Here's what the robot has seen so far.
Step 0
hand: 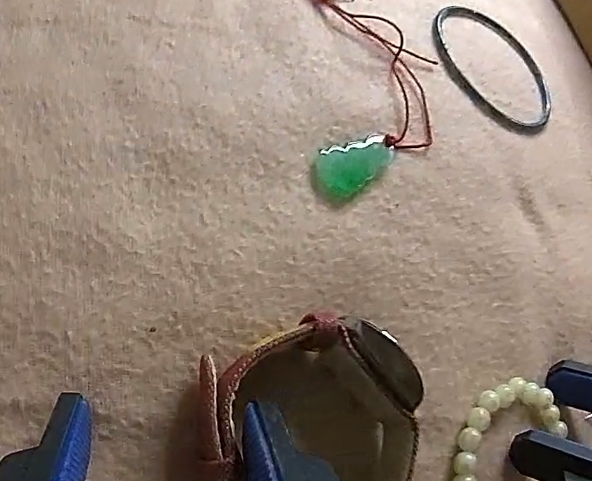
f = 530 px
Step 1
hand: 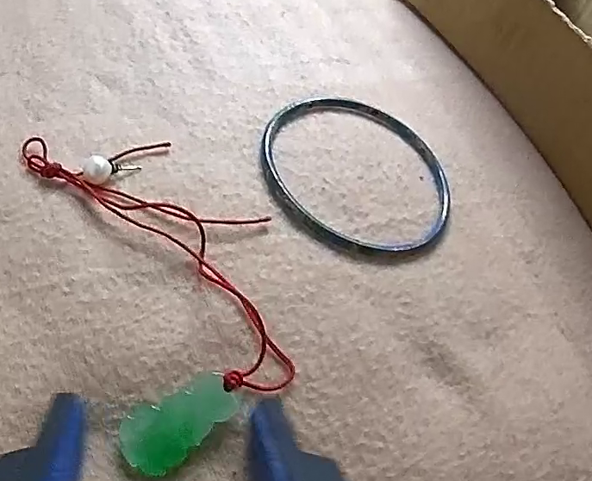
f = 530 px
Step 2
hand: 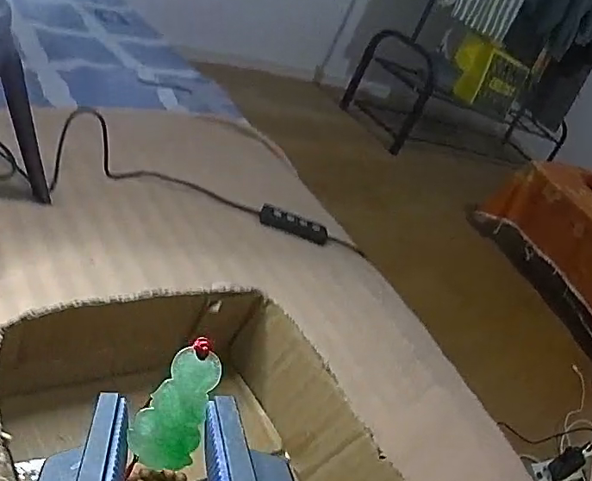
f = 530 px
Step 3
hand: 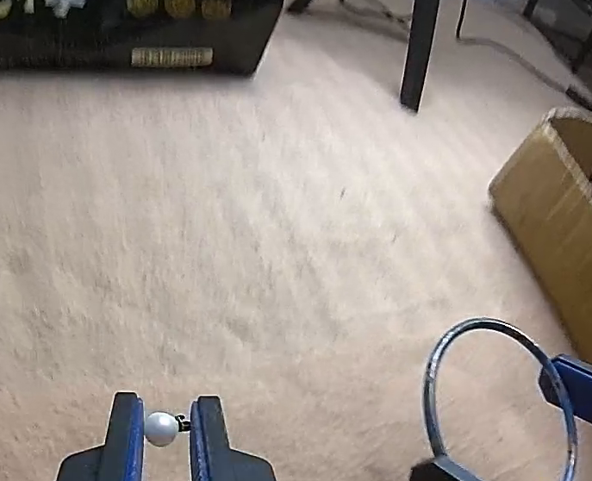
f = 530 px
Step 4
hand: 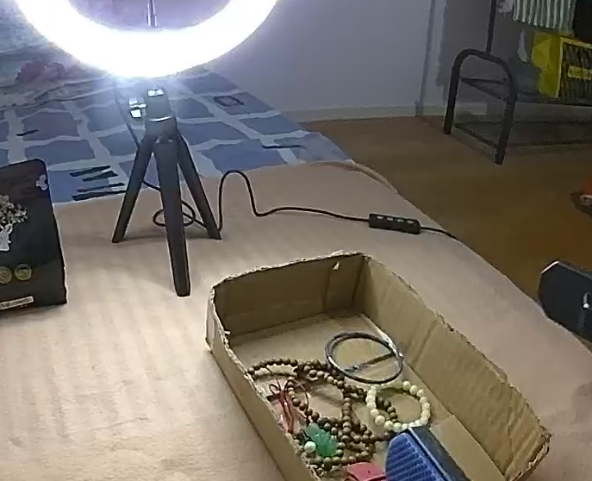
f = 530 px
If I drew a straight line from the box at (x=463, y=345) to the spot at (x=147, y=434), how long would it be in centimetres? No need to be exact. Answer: 26 cm
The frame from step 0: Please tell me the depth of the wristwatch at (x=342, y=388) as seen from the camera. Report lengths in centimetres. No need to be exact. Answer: 14 cm
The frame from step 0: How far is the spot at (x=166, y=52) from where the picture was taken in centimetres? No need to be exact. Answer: 16 cm
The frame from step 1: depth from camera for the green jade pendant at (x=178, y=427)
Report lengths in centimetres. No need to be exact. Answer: 12 cm
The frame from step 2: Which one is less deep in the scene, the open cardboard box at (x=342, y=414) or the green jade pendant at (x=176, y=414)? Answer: the green jade pendant
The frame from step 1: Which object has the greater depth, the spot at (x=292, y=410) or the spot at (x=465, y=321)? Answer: the spot at (x=465, y=321)
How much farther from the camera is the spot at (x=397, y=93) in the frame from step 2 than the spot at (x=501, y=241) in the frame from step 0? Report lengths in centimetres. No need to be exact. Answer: 234 cm
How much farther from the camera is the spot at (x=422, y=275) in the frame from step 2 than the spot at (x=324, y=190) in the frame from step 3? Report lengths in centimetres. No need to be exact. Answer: 106 cm
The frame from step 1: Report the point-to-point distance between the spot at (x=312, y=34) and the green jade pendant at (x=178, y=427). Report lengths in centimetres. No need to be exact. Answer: 18 cm
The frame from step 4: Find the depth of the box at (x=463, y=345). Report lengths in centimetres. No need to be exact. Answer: 41 cm
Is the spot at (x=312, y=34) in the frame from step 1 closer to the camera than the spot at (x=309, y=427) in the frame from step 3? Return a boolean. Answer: false
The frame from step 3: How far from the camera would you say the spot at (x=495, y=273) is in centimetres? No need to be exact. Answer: 27 cm
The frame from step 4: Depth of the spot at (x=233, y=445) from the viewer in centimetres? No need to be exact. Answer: 37 cm
